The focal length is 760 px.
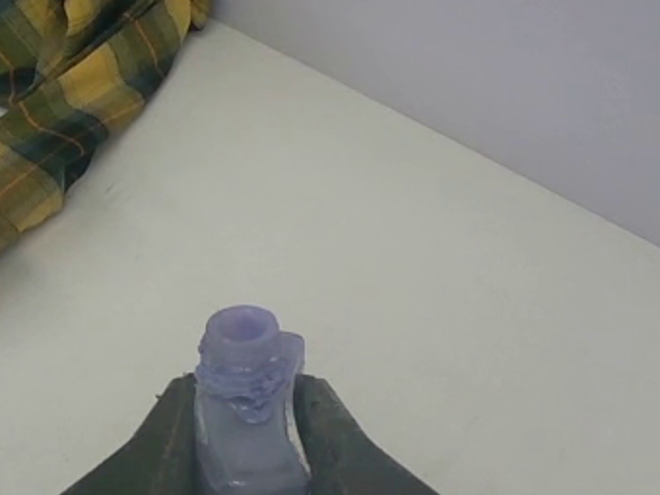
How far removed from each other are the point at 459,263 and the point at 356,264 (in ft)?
0.239

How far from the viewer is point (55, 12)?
63.9cm

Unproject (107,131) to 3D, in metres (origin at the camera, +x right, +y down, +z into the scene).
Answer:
(-0.180, -0.094, 0.607)

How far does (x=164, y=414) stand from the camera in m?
0.116

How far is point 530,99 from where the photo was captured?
1.870 feet

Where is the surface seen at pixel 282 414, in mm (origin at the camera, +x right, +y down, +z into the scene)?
(-8, 27, 120)

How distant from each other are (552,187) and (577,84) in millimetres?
88

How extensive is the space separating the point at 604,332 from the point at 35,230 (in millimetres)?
407

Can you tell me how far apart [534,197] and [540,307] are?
10.8 centimetres

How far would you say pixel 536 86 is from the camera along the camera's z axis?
0.560 metres

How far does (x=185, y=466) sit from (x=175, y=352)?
394 millimetres

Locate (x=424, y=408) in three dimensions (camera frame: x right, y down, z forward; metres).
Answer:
(0.057, 0.099, 0.465)

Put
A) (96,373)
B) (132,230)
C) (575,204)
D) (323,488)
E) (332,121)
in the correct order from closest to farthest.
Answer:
(323,488)
(96,373)
(132,230)
(575,204)
(332,121)

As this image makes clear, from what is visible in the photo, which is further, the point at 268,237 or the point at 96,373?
the point at 268,237

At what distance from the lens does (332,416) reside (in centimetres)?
11.8

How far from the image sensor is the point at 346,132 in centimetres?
64.3

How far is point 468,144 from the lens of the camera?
2.074ft

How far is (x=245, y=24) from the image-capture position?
2.395 ft

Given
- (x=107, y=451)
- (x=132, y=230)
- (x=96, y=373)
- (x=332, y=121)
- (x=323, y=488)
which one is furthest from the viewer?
(x=332, y=121)

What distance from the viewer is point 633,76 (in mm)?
511

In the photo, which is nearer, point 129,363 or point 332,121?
point 129,363

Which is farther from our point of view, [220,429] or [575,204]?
[575,204]

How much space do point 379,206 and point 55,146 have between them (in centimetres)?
24.8
